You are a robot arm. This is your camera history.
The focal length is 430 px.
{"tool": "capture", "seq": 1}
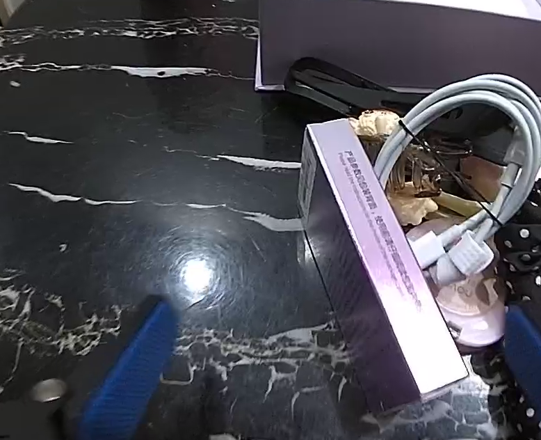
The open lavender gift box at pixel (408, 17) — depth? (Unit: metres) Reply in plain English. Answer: Its depth is about 0.165 metres.
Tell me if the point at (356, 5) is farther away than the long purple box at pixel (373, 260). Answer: Yes
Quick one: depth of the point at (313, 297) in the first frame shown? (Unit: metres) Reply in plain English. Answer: Looks like 0.157 metres.
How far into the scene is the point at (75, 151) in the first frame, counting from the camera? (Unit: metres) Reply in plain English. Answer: The camera is 0.193 metres from the point at (75, 151) in the first frame.
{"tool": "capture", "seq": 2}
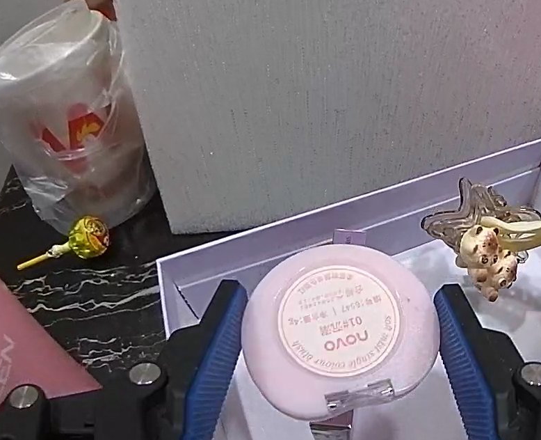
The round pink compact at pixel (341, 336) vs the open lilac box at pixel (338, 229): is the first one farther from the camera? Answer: No
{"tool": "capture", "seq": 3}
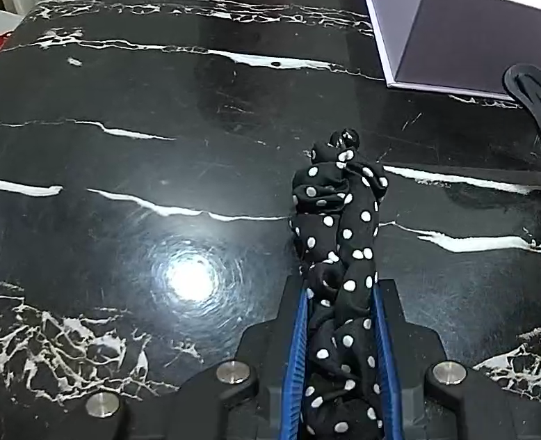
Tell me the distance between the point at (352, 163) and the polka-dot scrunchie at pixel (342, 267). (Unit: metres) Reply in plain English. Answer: 0.034 metres or so.
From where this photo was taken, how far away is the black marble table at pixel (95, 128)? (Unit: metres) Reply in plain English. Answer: It's 0.164 metres away.
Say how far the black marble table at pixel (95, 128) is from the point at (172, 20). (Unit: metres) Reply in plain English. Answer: 0.079 metres or so.
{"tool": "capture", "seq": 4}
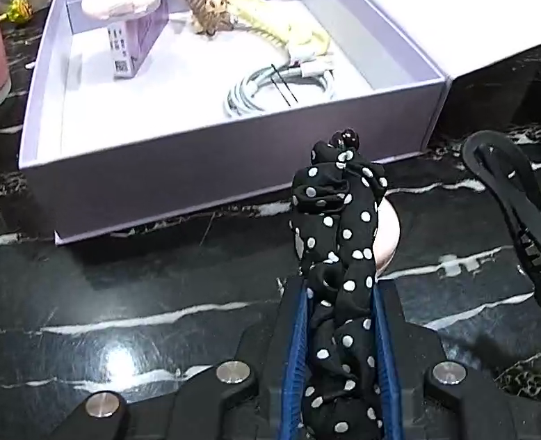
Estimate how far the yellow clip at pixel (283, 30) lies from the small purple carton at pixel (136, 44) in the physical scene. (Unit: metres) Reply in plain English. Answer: The distance is about 0.110 metres.
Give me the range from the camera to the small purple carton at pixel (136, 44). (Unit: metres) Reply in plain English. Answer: Maybe 0.272 metres.
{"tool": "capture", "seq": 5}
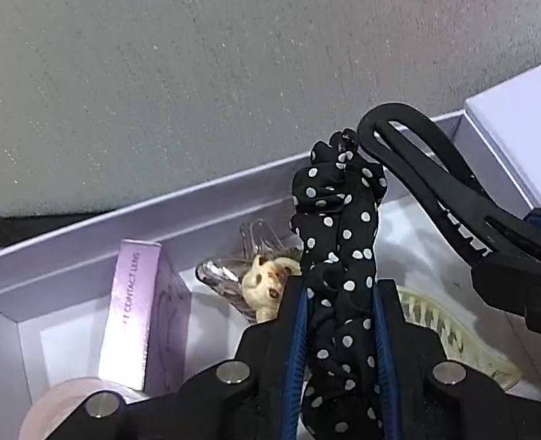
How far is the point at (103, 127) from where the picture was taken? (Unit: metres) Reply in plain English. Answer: That's 0.166 metres.
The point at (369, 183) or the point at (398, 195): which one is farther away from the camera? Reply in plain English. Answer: The point at (398, 195) is the more distant one.
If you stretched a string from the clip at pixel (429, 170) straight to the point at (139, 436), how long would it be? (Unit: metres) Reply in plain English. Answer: I'd say 0.102 metres.
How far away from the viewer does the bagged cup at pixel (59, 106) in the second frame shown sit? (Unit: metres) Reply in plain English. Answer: Its depth is about 0.214 metres.
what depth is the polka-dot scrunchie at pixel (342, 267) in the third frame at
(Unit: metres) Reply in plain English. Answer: 0.115 metres from the camera.
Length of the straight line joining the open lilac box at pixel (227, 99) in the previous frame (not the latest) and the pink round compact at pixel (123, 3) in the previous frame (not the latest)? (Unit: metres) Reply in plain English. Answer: That's roughly 0.094 metres.
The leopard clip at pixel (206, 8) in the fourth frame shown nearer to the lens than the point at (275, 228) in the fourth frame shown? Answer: No
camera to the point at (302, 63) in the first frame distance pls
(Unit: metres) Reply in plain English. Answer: Depth: 0.190 metres.
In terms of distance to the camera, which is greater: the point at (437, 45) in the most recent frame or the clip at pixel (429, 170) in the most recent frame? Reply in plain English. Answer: I'd go with the point at (437, 45) in the most recent frame.
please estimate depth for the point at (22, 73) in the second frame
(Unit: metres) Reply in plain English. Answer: The camera is 0.193 metres from the point at (22, 73) in the second frame.
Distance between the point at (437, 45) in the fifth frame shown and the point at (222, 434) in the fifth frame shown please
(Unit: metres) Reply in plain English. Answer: They're about 0.153 metres apart.
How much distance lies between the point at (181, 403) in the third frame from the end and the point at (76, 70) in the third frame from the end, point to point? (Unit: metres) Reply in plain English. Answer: Roughly 0.168 metres.
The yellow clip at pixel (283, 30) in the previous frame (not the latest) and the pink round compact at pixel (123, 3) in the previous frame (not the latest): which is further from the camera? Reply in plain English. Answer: The farther one is the yellow clip.
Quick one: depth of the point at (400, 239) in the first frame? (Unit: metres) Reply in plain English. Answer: 0.112 metres.
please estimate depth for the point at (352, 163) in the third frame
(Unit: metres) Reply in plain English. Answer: Around 0.129 metres.
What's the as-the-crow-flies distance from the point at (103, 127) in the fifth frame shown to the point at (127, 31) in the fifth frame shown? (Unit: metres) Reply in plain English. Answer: About 0.045 metres, straight-line.
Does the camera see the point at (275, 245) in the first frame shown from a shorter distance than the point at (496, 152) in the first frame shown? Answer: No
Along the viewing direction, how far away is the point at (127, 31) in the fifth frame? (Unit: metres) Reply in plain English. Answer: Close to 0.135 metres.
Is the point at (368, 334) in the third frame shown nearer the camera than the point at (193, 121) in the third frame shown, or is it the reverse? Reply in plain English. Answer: The point at (368, 334) in the third frame shown, I think.
